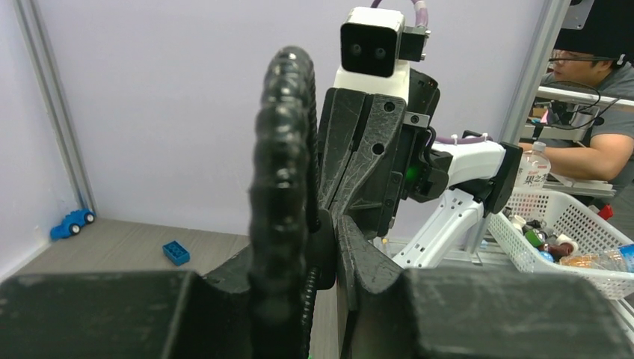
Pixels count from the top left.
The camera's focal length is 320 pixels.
Input: camera to the spot at column 20, row 16 distance pls
Use centimetres. Leave out the unit.
Output: 64
Input: Could you check if the spot at column 356, row 27 is closer to the camera than 10 cm?
Output: nope
Input: Of the spot at column 557, row 241 and the spot at column 266, row 214, which is a longer way from the camera?
Output: spot at column 557, row 241
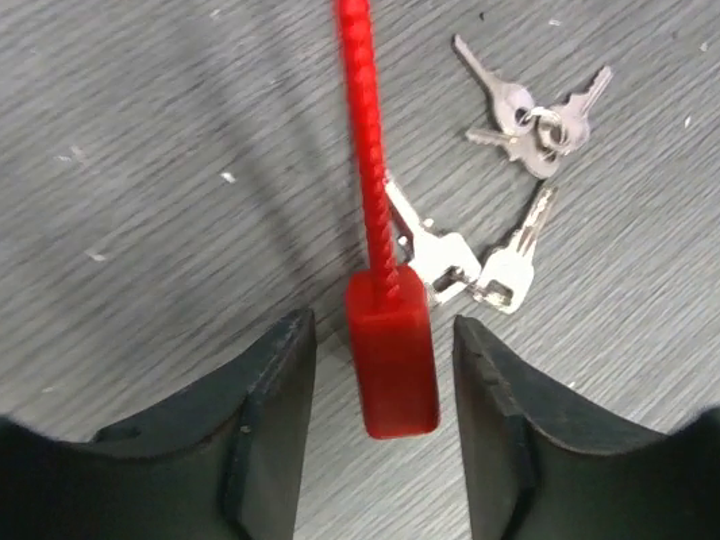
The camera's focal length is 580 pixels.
Input: camera to the spot at column 15, row 369 distance pls
Use centimetres. Leave out the unit.
Output: 13
Input: Could you check if the spot at column 424, row 512 is closer to the camera than 9 cm?
Output: nope
Input: Of the spot at column 499, row 99 and the spot at column 277, row 477, which is a longer way from the camera?
Output: spot at column 499, row 99
